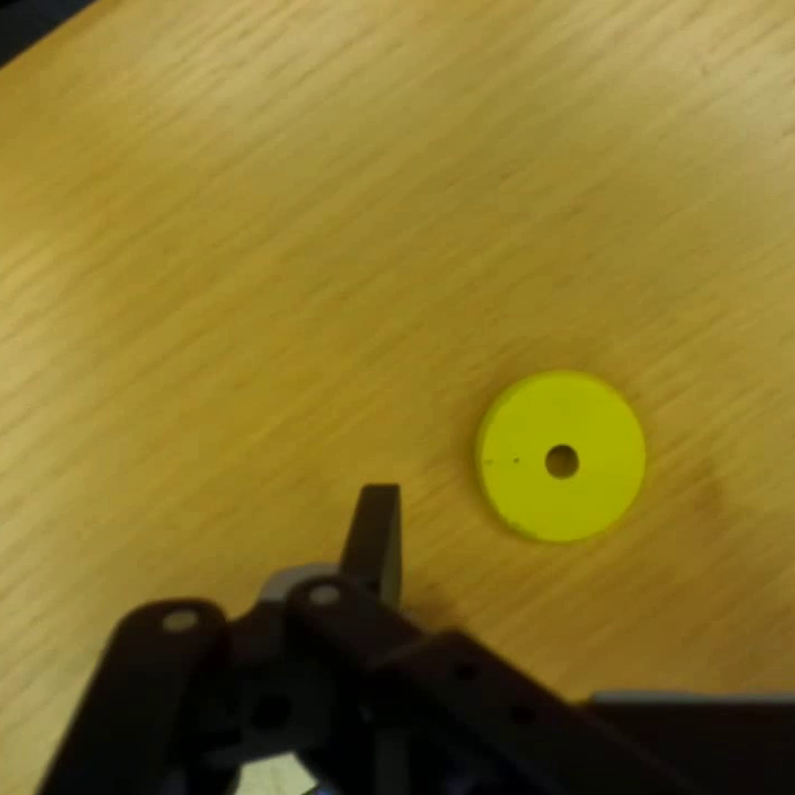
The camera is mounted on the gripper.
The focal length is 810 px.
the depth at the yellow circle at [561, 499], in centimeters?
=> approximately 17.4 cm
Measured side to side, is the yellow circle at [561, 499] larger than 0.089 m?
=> nope
